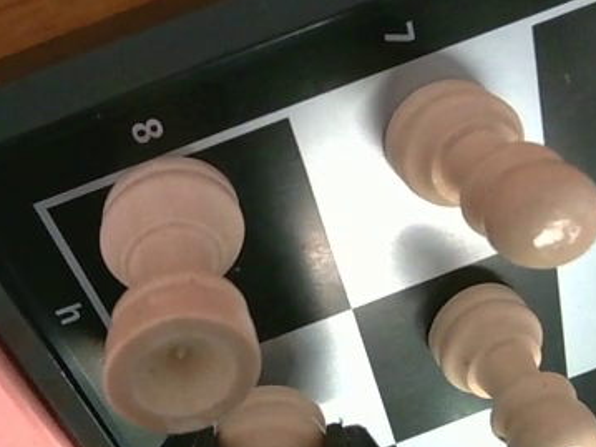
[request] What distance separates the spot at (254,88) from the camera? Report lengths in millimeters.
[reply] 76
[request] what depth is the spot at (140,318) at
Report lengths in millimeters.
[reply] 54
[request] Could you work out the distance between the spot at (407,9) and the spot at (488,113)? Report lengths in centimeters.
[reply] 1.5
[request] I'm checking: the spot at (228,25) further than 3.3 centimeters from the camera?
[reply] Yes
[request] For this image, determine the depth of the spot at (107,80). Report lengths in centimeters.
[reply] 7.3
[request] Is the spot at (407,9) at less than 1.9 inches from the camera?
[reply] No
